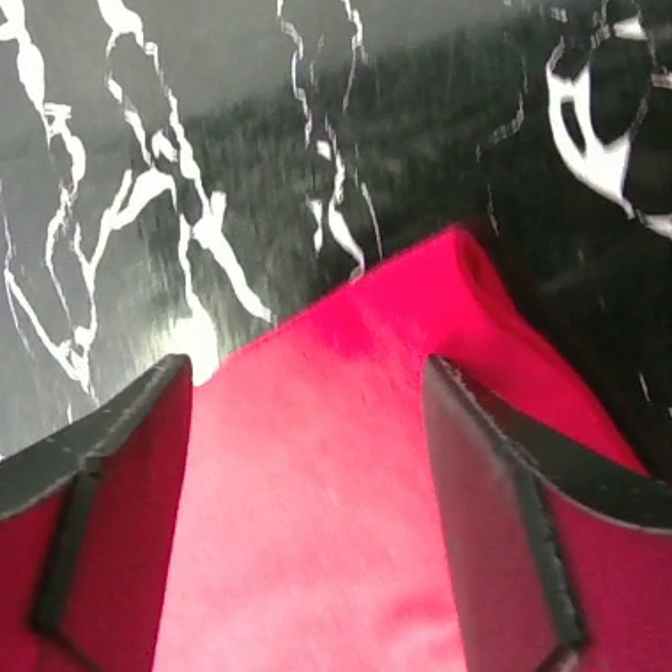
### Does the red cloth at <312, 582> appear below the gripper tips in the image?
yes

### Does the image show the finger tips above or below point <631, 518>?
above

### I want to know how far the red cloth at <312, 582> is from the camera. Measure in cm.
17.3

